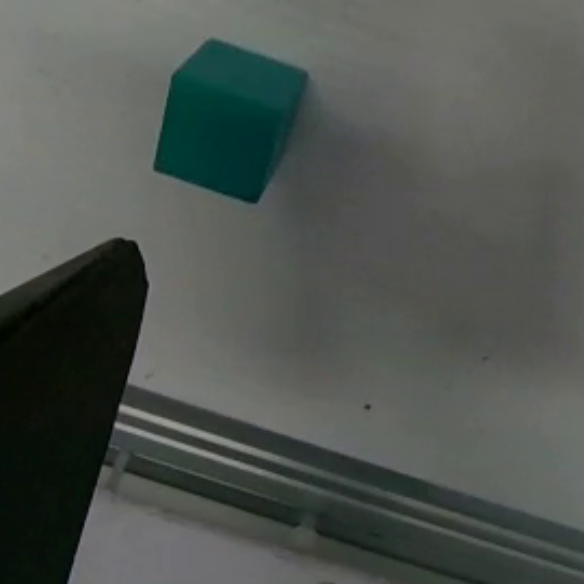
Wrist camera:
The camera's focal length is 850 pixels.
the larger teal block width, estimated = 1.1 inches
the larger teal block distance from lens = 7.1 inches
